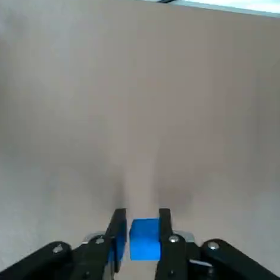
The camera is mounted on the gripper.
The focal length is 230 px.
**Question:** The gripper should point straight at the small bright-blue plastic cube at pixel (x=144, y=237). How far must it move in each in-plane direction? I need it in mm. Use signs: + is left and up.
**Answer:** (-1, -4)

